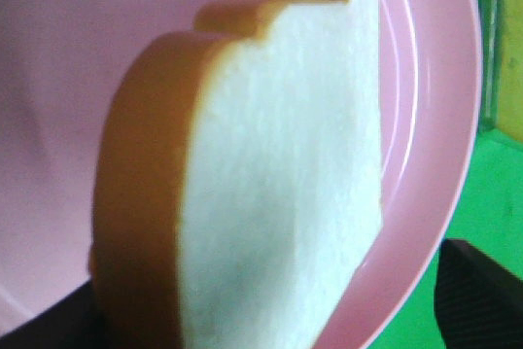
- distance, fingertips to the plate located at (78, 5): 91 mm
